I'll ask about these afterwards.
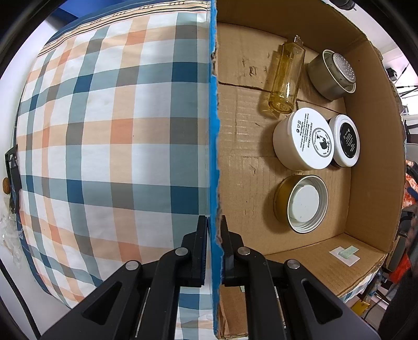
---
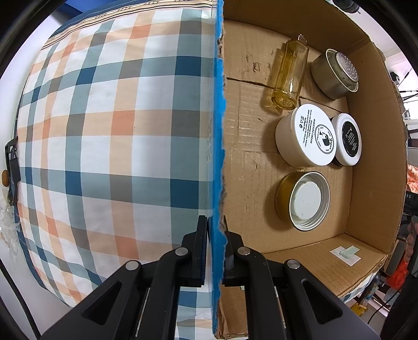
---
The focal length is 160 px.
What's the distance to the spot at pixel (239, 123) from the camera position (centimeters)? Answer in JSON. {"value_cm": 20.1}
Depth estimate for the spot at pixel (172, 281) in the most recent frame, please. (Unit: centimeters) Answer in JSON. {"value_cm": 5.6}
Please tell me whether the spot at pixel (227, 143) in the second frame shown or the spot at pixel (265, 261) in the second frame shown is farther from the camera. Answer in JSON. {"value": "spot at pixel (227, 143) in the second frame shown"}
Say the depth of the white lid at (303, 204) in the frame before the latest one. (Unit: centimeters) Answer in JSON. {"value_cm": 18.4}
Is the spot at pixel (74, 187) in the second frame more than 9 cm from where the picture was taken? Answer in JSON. {"value": true}
